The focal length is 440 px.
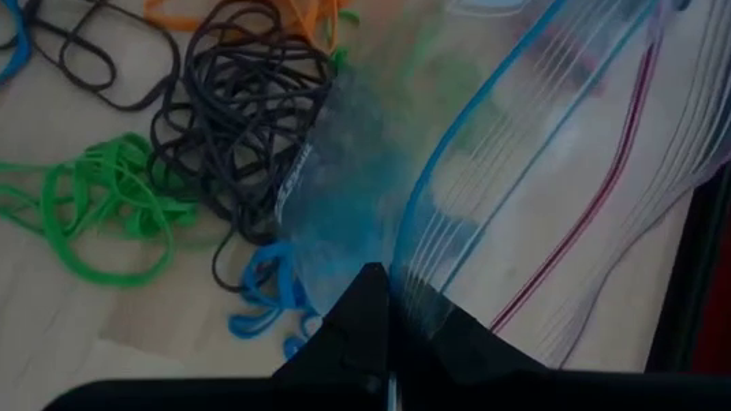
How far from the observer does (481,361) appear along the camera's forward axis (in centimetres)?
6.0

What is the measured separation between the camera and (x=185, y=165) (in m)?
0.21

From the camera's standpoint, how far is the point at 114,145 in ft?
0.63

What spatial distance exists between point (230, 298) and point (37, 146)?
0.11m

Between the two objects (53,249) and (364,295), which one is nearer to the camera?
(364,295)

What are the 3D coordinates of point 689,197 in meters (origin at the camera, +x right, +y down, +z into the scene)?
(0.281, -0.007, 0.396)

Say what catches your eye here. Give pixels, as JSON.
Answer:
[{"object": "green bands", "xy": [85, 202]}, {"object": "black bands", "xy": [243, 126]}]

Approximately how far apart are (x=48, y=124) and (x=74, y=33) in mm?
43

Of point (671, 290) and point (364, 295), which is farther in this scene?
point (671, 290)

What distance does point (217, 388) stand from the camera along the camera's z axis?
0.03 metres

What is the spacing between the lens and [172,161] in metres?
0.20

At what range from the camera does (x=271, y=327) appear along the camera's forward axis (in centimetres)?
23.4

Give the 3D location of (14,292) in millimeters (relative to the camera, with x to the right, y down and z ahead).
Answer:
(-154, 38, 184)

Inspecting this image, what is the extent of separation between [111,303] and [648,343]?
396 mm

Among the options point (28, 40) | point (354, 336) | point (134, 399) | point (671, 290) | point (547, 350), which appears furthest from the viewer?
point (671, 290)

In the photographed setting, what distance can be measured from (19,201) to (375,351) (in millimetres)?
195

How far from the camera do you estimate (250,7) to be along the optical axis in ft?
0.74

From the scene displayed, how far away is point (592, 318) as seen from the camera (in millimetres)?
343
